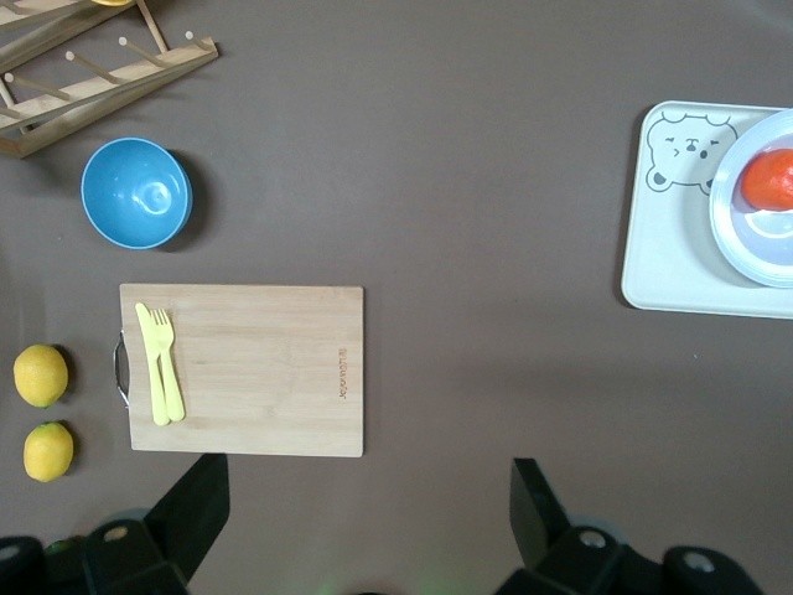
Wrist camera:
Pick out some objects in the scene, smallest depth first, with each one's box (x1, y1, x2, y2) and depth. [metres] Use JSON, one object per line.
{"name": "wooden dish rack", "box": [0, 0, 218, 159], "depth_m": 0.568}
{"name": "blue bowl", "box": [81, 138, 192, 249], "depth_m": 0.621}
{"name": "yellow lemon", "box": [14, 345, 68, 408], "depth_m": 0.627}
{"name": "white plate", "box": [710, 110, 793, 288], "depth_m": 0.627}
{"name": "white bear tray", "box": [622, 102, 793, 319], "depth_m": 0.632}
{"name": "yellow fork", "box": [151, 309, 186, 421], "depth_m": 0.645}
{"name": "yellow lemon", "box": [24, 421, 73, 482], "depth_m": 0.647}
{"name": "wooden cutting board", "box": [120, 284, 363, 457], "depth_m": 0.655}
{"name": "yellow knife", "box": [135, 302, 170, 426], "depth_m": 0.659}

